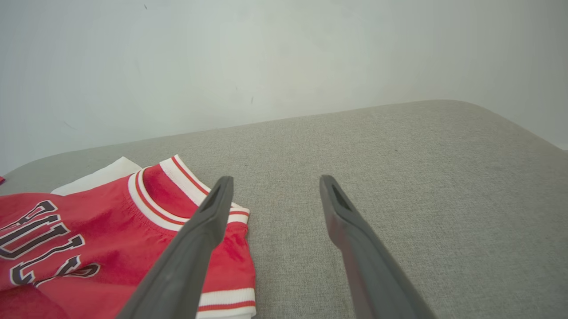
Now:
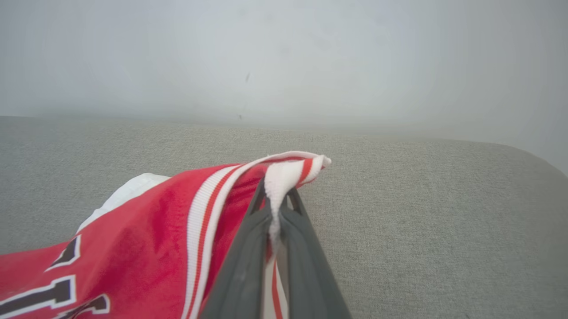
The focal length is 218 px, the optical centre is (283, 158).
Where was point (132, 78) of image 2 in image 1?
[226, 114]
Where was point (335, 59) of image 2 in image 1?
[355, 70]
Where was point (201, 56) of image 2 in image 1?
[269, 89]
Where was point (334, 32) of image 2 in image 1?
[350, 53]
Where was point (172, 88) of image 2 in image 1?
[251, 116]
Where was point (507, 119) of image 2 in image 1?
[506, 82]
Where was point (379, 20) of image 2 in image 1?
[377, 39]
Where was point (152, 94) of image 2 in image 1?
[238, 123]
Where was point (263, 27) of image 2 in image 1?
[306, 62]
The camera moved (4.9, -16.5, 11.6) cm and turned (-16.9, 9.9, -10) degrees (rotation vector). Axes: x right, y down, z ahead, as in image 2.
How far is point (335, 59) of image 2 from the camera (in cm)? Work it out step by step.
Match in image 1: (355, 70)
Lens distortion: small
Without the rotation = (355, 70) rotated by (16.9, -9.9, 10) degrees = (345, 4)
Shift in y = 4 − 59 = -55 px
Pixels from centre = 4 − 158 = -154 px
Depth = (focal length × move down − pixels from centre × move ahead) ÷ shift = (218 × (-16.5) − (-154) × 11.6) ÷ (-55) = (-3597 − (-1786.4)) ÷ (-55) = -1810.6 ÷ (-55) = 32.9 cm
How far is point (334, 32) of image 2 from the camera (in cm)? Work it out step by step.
Match in image 1: (350, 53)
Lens distortion: small
Without the rotation = (350, 53) rotated by (16.9, -9.9, 10) degrees = (345, -20)
Shift in y = -20 − 32 = -52 px
Pixels from centre = -20 − 158 = -178 px
Depth = (focal length × move down − pixels from centre × move ahead) ÷ shift = (218 × (-16.5) − (-178) × 11.6) ÷ (-52) = (-3597 − (-2064.8)) ÷ (-52) = -1532.2 ÷ (-52) = 29.5 cm
